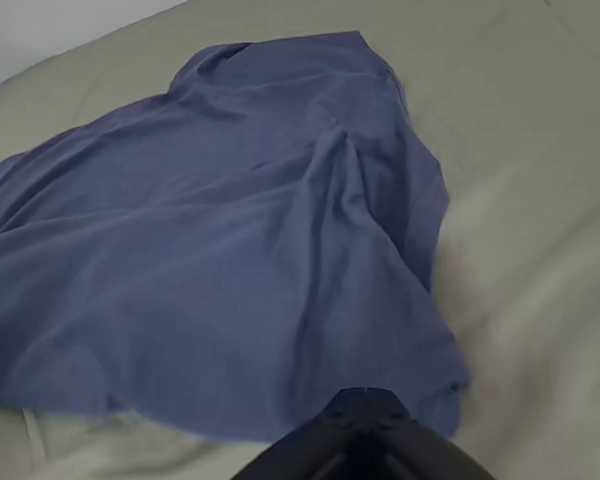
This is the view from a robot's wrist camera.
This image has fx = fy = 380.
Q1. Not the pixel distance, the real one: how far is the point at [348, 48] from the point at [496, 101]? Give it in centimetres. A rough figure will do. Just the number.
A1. 15

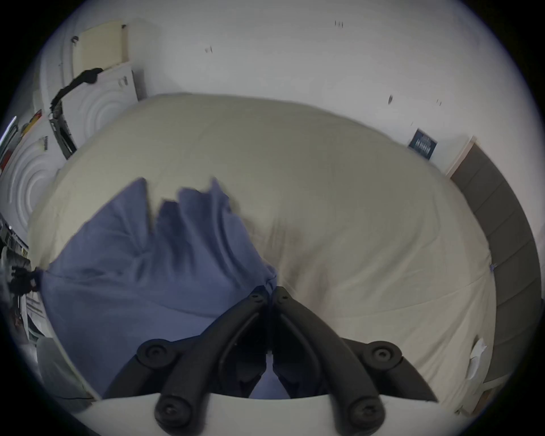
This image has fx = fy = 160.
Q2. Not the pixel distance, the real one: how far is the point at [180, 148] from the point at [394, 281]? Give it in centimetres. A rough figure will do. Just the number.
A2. 51

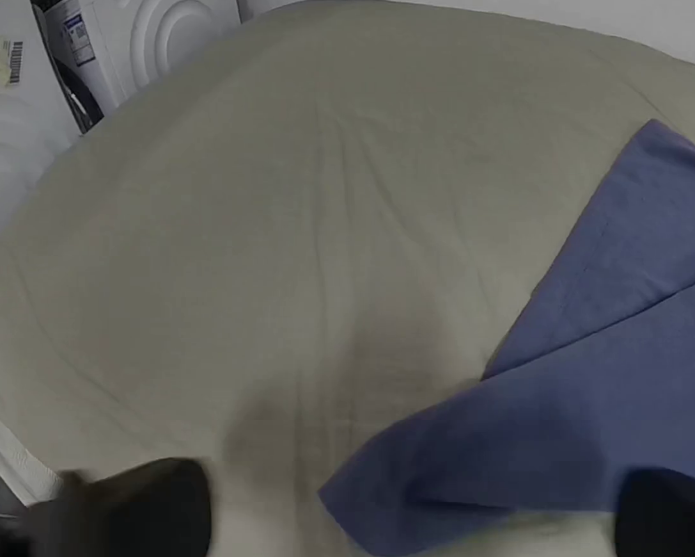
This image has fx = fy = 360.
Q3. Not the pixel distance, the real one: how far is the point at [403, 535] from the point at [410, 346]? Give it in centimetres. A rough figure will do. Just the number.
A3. 9

